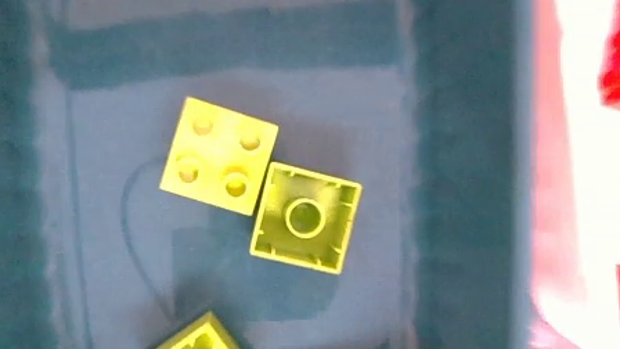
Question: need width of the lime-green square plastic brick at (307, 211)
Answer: 3.2 centimeters

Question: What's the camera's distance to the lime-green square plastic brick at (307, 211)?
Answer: 18.5 centimeters

